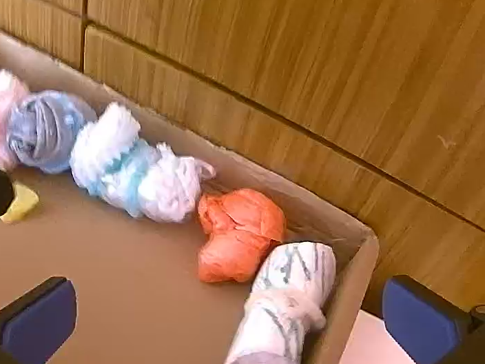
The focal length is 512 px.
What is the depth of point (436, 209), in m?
0.254
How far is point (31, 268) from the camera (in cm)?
26.1
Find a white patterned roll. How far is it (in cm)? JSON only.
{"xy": [280, 320], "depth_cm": 23.2}
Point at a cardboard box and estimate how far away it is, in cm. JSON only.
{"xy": [124, 287], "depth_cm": 26.7}
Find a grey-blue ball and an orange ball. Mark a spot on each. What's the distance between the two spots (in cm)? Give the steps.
Grey-blue ball: at (42, 127), depth ≈ 27.5 cm
Orange ball: at (236, 231), depth ≈ 27.6 cm
Difference across the image ≈ 12.3 cm
Depth difference = 27.6 - 27.5 = 0.1 cm
Straight-line distance = √(difference across the image² + depth difference²) = √(12.3² + 0.1²) = 12.3 cm
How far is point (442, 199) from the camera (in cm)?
24.7
